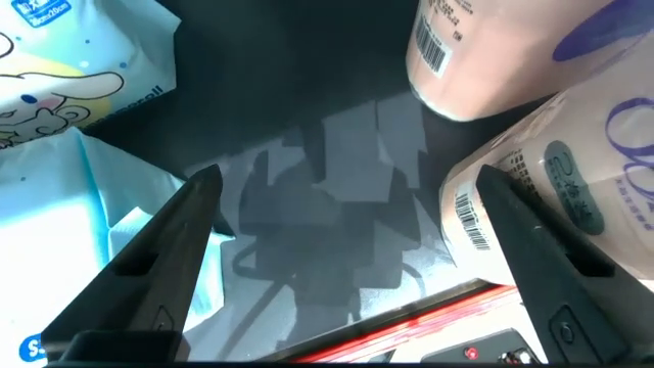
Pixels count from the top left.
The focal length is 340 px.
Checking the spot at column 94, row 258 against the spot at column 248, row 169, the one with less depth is the spot at column 94, row 258.
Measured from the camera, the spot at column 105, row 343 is 6 cm away.
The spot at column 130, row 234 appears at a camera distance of 13 cm.
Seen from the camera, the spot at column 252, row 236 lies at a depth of 22 cm.
